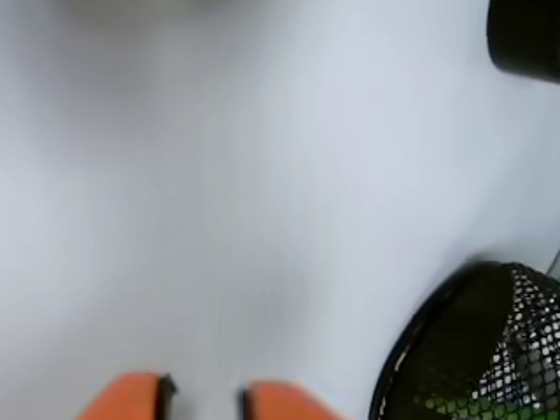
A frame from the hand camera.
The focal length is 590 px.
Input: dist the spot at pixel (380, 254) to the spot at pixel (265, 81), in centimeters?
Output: 7.0 cm
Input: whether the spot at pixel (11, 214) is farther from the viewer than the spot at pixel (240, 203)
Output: No
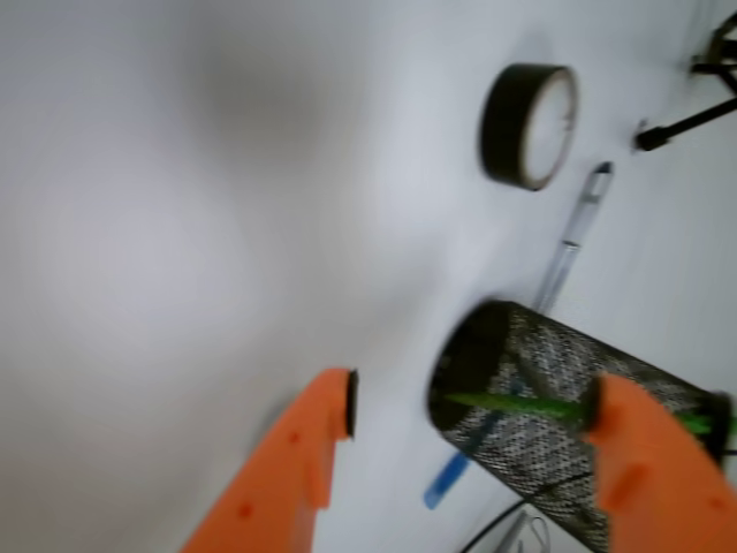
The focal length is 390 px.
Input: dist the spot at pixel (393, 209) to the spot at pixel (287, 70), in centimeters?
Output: 5.4 cm
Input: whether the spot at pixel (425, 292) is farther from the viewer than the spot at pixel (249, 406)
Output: Yes
